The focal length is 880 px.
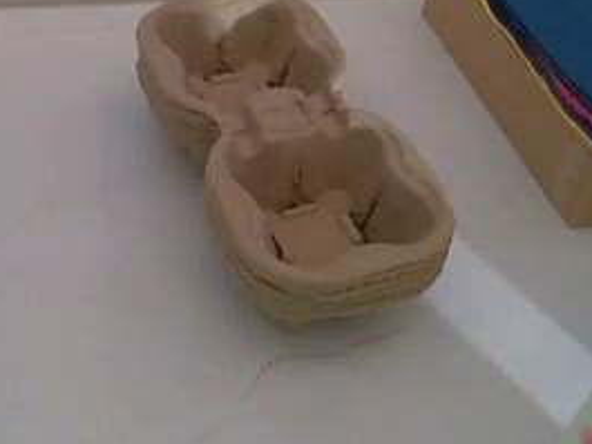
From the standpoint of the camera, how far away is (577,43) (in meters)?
0.509

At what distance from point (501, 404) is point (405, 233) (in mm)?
91

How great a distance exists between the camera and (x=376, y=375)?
432mm

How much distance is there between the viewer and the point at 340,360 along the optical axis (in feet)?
1.425

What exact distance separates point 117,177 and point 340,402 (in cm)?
17.8

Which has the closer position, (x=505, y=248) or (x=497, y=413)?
(x=497, y=413)

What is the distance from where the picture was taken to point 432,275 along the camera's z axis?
411 mm

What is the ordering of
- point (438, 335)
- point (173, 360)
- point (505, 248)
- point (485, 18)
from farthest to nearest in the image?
point (485, 18), point (505, 248), point (438, 335), point (173, 360)

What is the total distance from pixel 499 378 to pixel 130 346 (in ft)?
0.579

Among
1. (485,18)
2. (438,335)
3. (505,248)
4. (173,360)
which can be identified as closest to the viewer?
(173,360)

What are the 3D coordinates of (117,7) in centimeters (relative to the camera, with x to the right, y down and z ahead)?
(-12.5, -15.0, 59.9)

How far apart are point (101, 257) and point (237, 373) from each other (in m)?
0.096

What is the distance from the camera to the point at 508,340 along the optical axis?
1.499ft

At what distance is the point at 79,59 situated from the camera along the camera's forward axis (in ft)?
1.826

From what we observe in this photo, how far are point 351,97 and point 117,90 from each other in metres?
0.148

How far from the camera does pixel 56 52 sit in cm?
55.9

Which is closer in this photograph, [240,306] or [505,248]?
[240,306]

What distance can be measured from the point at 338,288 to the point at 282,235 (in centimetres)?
7.0

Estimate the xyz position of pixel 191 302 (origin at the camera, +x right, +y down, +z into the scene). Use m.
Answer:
(-0.054, 0.040, 0.444)

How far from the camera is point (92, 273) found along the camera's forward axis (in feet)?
1.465

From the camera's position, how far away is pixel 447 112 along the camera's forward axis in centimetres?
56.5

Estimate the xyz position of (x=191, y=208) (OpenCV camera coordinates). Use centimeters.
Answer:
(-5.9, -0.8, 48.5)

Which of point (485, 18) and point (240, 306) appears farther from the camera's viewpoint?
point (485, 18)
